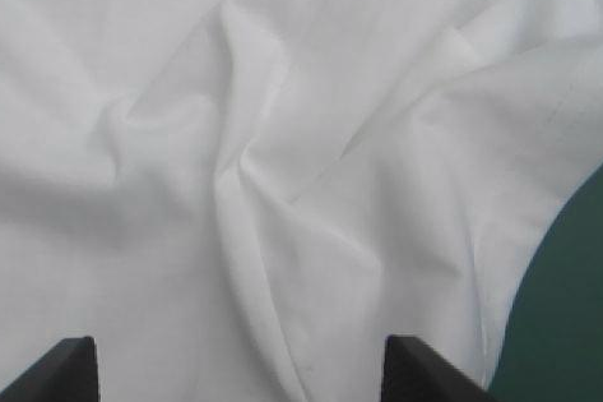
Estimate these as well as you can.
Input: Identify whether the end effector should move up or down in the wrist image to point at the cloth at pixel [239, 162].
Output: up
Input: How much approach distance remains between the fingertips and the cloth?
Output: around 4.2 in
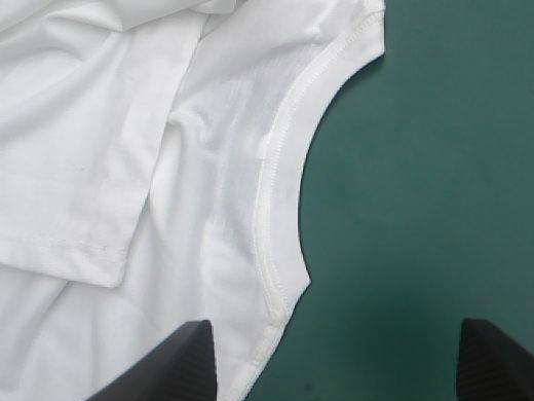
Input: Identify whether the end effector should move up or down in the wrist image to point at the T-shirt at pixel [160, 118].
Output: up
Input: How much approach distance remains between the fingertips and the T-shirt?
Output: around 8.4 in
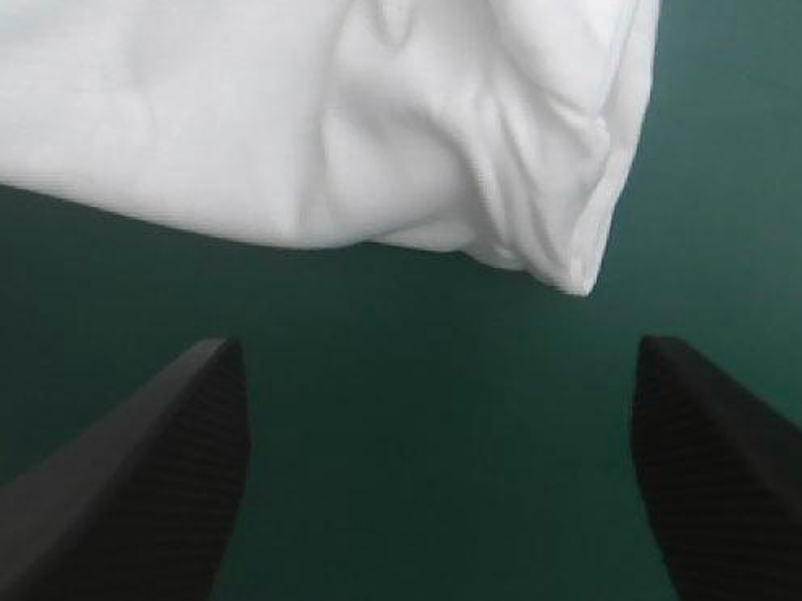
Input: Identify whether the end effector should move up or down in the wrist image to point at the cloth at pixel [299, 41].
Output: up
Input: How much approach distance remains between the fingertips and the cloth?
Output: around 3.5 in
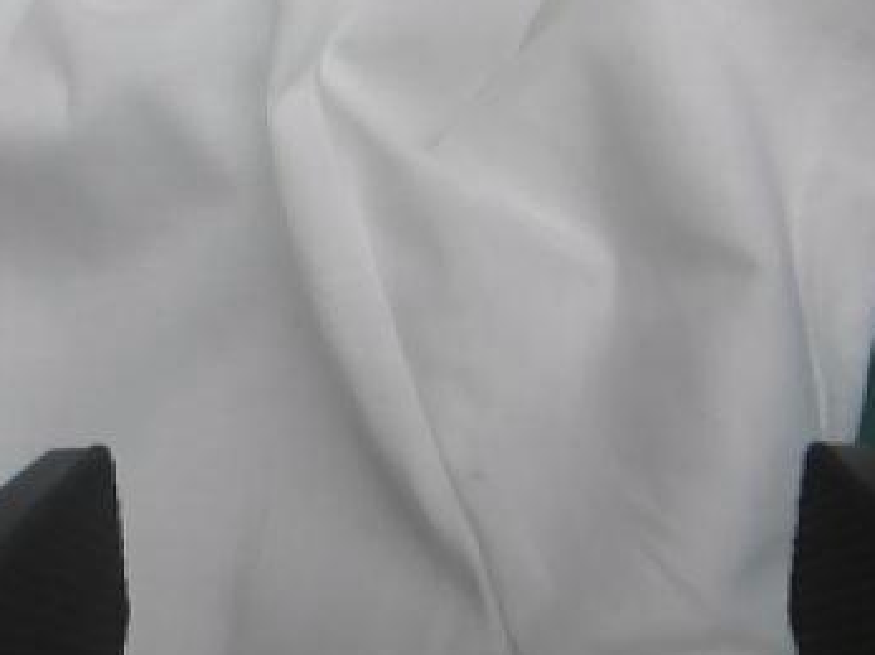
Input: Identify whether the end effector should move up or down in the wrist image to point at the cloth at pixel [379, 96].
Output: up
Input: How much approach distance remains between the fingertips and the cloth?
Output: around 4.0 in
